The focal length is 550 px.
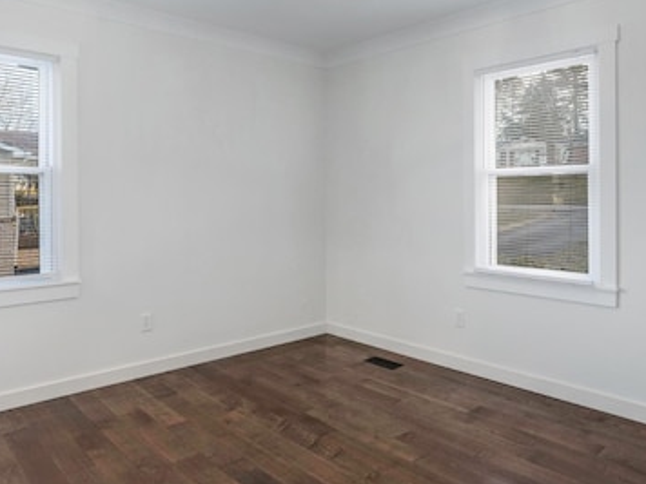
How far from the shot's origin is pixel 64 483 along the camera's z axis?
108 inches

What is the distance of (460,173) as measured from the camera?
402 centimetres

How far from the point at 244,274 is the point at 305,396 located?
135 centimetres

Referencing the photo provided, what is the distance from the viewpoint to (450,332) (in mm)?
4195

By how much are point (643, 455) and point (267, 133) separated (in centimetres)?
356

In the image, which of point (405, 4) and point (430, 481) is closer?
point (430, 481)

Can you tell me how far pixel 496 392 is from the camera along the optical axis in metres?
3.67

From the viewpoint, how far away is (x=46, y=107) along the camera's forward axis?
374cm

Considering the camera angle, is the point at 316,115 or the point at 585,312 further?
the point at 316,115

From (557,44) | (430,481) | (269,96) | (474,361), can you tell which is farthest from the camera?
(269,96)

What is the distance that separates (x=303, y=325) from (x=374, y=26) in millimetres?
2703

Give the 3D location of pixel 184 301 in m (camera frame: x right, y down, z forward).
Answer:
(-1.05, 0.45, 4.37)

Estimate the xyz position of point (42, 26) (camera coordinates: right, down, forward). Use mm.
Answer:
(-1781, -1392, 3602)

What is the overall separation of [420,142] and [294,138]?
1.23m

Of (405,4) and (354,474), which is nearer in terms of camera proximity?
(354,474)

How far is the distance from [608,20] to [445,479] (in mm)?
2741

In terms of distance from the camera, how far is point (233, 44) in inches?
175

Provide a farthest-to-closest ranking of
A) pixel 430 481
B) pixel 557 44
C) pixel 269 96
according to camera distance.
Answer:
pixel 269 96 → pixel 557 44 → pixel 430 481

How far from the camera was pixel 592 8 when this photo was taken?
3.16 m

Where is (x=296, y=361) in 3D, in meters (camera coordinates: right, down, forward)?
(-0.19, 0.94, 4.45)

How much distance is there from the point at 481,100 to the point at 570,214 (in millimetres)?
1054

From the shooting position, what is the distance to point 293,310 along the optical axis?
5.06 metres

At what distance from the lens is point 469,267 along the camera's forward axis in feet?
13.1
